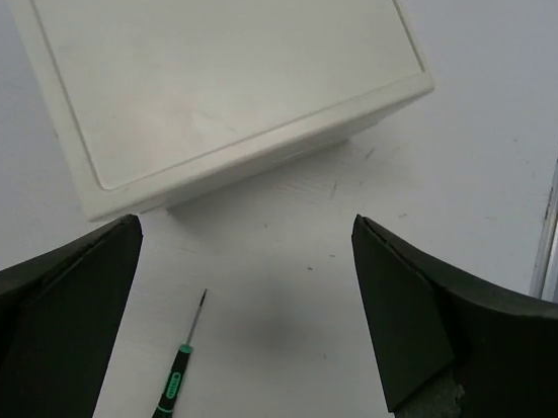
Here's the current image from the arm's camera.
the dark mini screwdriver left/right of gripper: left
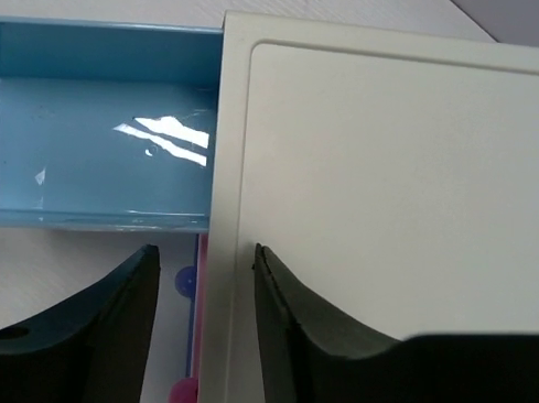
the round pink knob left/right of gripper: left
